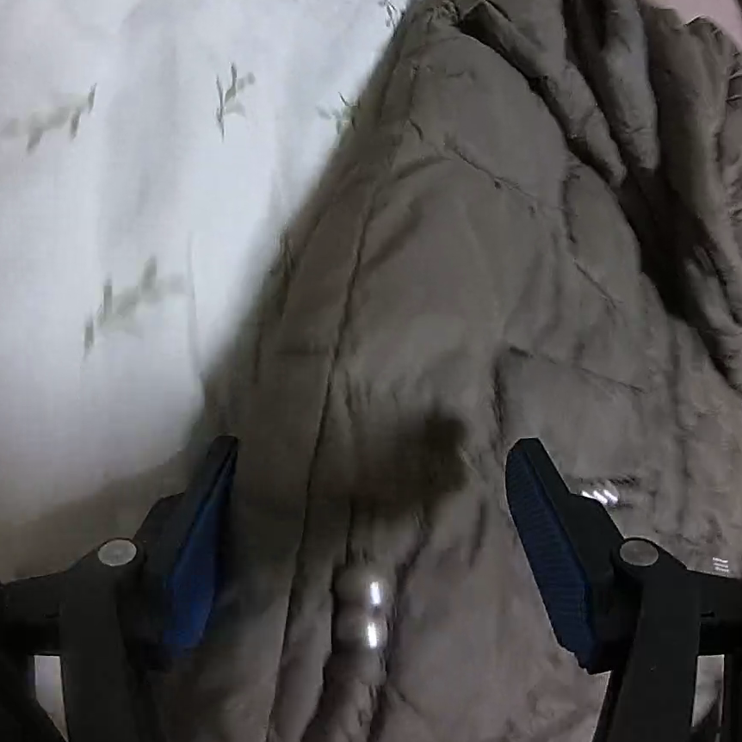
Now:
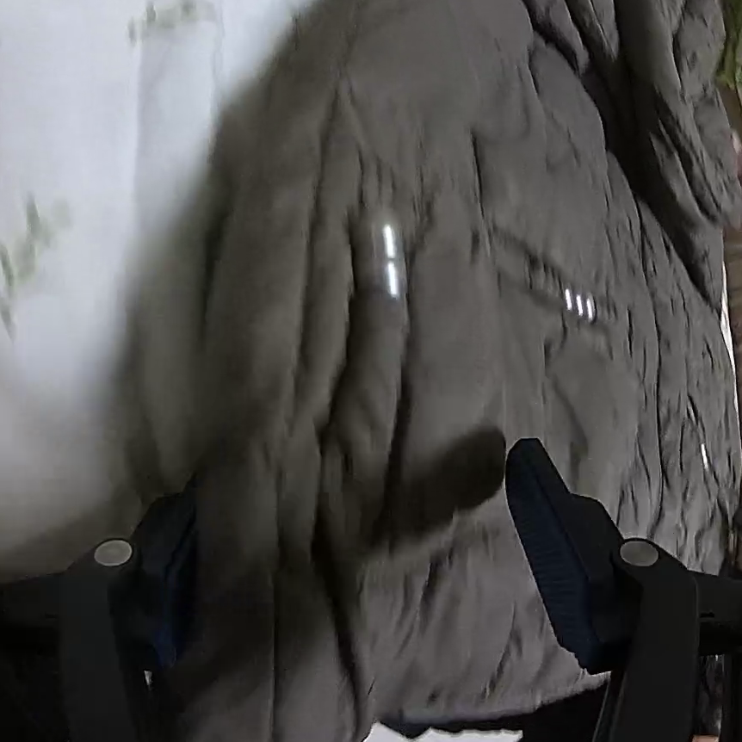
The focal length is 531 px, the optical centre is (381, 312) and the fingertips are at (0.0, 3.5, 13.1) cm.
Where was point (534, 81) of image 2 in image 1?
[568, 233]
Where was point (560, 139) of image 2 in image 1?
[593, 301]
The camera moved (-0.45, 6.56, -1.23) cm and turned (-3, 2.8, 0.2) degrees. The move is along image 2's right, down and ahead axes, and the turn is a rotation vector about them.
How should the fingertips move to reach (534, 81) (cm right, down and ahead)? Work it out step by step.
Same point in image 1: (568, 233)
Lens distortion: too large to triangulate
Estimated depth ~ 22.7 cm
Right of the camera ~ 7.2 cm
Down from the camera ~ -10.9 cm
Offset = (right, down, depth) - fingertips = (7.2, -10.9, 22.7) - (0.0, 3.5, 13.1) = (7.2, -14.4, 9.6) cm
Between the fingers? no
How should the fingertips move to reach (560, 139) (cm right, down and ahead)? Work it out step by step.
Same point in image 1: (593, 301)
Lens distortion: too large to triangulate
Estimated depth ~ 22.4 cm
Right of the camera ~ 8.2 cm
Down from the camera ~ -7.9 cm
Offset = (right, down, depth) - fingertips = (8.2, -7.9, 22.4) - (0.0, 3.5, 13.1) = (8.2, -11.4, 9.3) cm
Between the fingers? no
